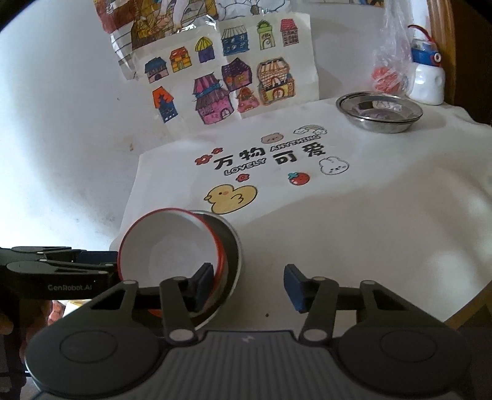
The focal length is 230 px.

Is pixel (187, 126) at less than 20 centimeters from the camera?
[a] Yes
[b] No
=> [b] No
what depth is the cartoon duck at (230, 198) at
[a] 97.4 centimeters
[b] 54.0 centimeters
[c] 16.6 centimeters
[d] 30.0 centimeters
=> [d] 30.0 centimeters
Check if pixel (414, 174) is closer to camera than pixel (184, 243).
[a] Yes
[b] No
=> [b] No
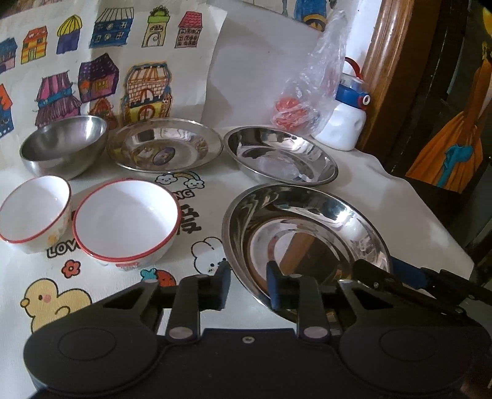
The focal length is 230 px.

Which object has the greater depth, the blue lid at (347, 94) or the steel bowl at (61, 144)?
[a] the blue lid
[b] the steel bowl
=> [a] the blue lid
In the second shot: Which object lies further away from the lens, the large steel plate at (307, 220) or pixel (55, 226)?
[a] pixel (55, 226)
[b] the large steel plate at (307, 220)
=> [b] the large steel plate at (307, 220)
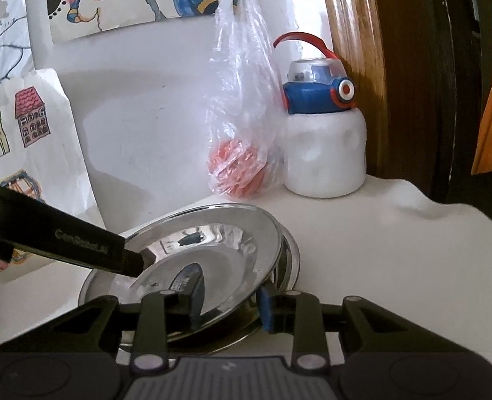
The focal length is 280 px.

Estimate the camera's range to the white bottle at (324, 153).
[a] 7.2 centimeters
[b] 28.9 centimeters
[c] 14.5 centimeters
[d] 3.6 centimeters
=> [b] 28.9 centimeters
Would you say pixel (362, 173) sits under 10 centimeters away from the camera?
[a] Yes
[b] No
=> [b] No
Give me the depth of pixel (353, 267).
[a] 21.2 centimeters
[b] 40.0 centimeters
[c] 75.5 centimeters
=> [a] 21.2 centimeters
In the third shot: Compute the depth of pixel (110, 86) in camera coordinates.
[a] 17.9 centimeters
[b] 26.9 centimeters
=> [b] 26.9 centimeters
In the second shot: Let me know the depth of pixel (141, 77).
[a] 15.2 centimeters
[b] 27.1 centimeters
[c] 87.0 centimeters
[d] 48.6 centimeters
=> [b] 27.1 centimeters
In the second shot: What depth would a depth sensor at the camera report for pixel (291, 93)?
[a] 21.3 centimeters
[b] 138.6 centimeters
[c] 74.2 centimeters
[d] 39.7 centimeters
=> [d] 39.7 centimeters
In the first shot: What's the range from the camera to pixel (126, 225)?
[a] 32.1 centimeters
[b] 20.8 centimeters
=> [a] 32.1 centimeters
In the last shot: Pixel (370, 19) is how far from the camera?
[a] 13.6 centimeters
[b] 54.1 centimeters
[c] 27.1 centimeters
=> [c] 27.1 centimeters
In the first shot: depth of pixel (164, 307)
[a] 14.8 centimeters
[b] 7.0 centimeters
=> [b] 7.0 centimeters
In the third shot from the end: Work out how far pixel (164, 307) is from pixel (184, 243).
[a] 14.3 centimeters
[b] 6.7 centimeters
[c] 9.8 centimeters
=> [c] 9.8 centimeters
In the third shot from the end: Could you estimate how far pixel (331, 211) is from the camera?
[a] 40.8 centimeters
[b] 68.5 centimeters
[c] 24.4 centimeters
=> [c] 24.4 centimeters
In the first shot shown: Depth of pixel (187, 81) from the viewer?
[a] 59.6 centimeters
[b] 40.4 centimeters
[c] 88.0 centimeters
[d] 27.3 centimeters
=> [b] 40.4 centimeters
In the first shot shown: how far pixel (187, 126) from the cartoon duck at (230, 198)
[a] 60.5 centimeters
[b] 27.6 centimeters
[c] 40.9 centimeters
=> [b] 27.6 centimeters
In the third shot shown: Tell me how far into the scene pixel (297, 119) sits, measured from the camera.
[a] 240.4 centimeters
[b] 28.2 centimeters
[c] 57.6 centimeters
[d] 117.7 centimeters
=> [b] 28.2 centimeters
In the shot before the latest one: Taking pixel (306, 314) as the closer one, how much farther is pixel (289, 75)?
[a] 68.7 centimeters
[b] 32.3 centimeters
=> [b] 32.3 centimeters
